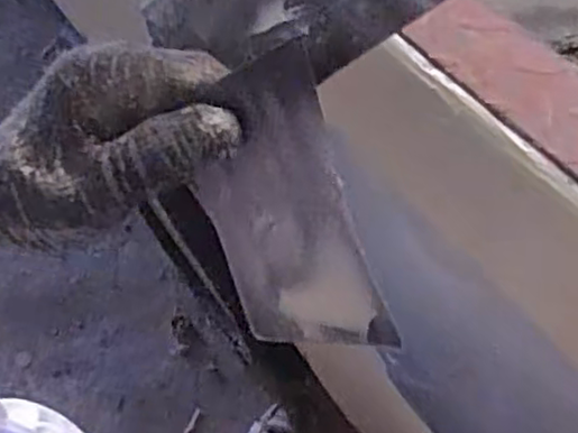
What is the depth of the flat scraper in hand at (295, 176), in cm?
29.6
